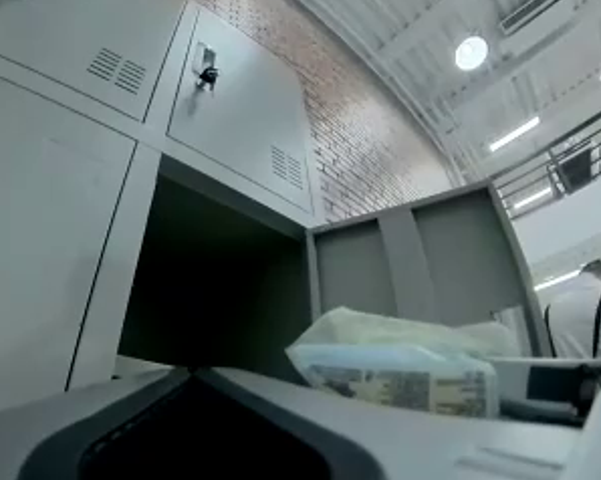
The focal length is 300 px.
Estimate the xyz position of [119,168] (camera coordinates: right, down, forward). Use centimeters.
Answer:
(-16.4, -6.7, 24.3)

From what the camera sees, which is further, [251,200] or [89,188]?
[251,200]

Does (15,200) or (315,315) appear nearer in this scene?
(15,200)

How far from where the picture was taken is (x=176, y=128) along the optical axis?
12.71 inches

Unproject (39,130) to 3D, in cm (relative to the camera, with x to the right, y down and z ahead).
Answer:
(-21.9, -9.7, 18.6)

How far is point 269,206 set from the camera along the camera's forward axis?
403 mm

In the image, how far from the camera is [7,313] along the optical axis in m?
0.135

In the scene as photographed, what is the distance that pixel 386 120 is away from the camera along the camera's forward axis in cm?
310.0

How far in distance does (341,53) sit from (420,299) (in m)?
3.524

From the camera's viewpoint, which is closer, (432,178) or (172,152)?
(172,152)

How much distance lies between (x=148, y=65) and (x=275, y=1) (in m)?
2.919

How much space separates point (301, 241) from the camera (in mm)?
457

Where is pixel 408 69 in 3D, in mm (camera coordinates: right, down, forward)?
(1806, -2511, 4519)

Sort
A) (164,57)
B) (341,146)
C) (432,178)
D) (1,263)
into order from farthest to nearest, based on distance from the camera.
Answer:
(432,178) > (341,146) > (164,57) > (1,263)

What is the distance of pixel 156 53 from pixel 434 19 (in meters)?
5.068

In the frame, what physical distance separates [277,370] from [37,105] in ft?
1.392

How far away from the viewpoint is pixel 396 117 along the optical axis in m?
3.566

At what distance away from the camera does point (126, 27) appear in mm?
321

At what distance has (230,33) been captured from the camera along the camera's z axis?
0.547 meters

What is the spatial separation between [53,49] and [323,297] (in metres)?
0.451

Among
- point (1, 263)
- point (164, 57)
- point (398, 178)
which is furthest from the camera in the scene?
point (398, 178)

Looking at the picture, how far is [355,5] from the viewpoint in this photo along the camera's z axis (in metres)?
3.630

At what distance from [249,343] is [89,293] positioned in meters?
0.296
